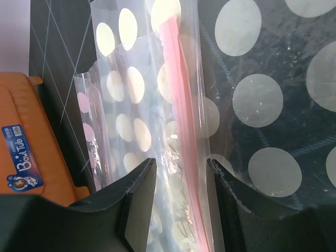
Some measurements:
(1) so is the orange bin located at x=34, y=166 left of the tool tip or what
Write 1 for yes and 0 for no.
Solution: 1
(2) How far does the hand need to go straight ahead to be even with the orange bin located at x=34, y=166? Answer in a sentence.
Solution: Measured along the approach axis, the fingertips are short of the orange bin located at x=34, y=166 by 11 centimeters.
